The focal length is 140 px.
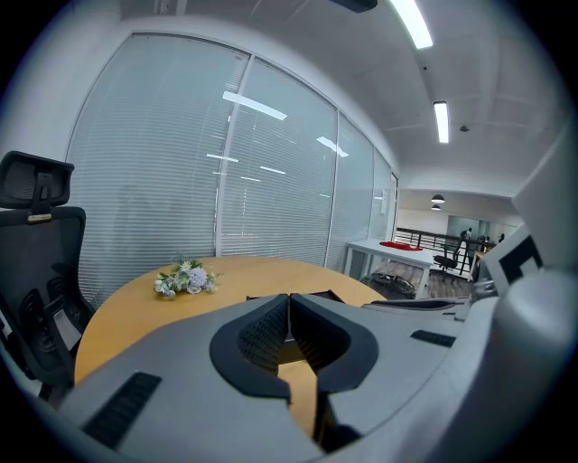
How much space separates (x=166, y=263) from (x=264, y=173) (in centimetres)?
80.9

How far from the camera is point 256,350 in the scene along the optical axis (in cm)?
6.5

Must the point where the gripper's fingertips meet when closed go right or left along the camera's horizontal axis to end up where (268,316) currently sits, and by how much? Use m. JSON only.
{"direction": "left", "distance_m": 0.020}

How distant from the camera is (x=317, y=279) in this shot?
57.7 centimetres

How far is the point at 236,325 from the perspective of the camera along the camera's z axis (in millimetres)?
62

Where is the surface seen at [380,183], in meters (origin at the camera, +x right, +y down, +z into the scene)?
(1.661, -0.843, 2.104)

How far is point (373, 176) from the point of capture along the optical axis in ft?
6.17

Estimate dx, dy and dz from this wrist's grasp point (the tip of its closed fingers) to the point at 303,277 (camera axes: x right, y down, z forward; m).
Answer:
(0.065, 0.158, 0.487)

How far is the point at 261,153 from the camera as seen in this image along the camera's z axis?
2.727 ft

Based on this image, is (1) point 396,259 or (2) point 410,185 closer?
(1) point 396,259

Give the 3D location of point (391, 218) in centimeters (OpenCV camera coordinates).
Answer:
(251.7, -28.9, 285.4)

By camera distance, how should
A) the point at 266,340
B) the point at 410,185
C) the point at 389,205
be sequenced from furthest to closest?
the point at 410,185
the point at 389,205
the point at 266,340

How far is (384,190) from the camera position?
2.26 meters

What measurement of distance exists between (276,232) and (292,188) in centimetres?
35.7

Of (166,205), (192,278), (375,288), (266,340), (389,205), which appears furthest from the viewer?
(389,205)

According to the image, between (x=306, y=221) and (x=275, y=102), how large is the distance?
980 millimetres

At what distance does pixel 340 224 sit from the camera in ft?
4.82

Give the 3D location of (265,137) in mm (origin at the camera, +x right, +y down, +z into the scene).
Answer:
(-153, -635, 822)

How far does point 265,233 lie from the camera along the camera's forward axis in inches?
37.20

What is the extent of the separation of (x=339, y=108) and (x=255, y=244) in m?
1.73

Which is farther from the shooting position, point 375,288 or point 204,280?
point 375,288

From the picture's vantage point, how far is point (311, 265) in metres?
0.77

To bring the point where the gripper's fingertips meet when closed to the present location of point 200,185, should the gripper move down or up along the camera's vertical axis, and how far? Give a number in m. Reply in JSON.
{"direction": "up", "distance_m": 0.298}

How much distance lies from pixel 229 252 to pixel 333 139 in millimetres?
1420

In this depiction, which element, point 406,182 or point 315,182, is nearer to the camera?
point 315,182

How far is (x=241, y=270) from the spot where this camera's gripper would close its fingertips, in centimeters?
54.7

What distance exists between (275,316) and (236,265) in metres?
0.63
